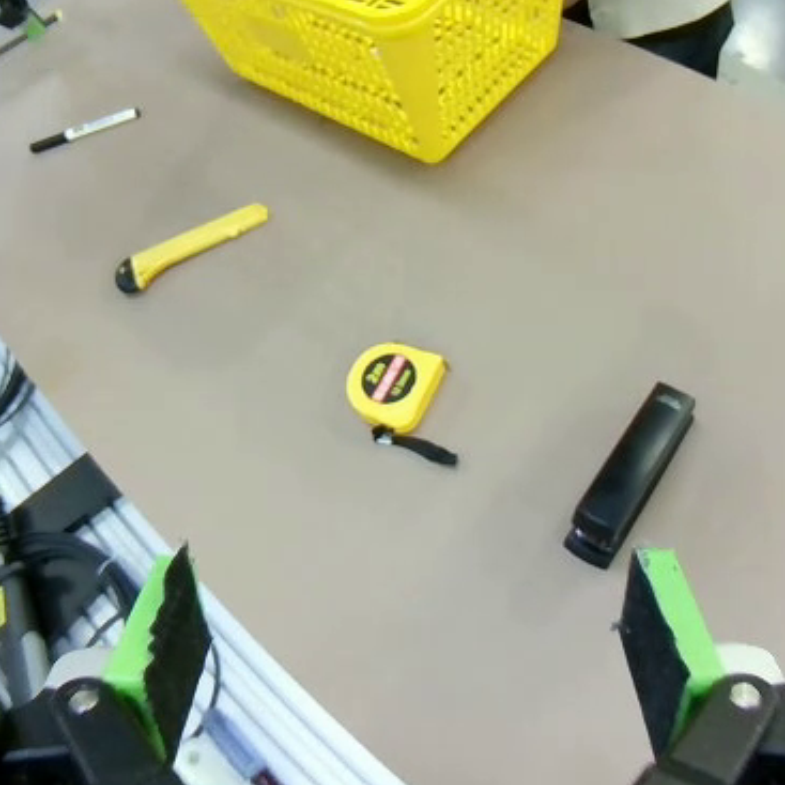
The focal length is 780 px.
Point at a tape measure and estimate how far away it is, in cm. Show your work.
Location: (396, 377)
Edges: (392, 342), (404, 449)
Apparent span = √((404 - 392)² + (449 - 342)²) = 108 px
True span ≈ 7.5 cm
Distance = focal length × true span / apparent span = 780 × 7.5 / 108 = 54.2 cm
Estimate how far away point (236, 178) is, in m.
0.693
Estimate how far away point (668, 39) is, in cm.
82.3
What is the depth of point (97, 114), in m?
0.800
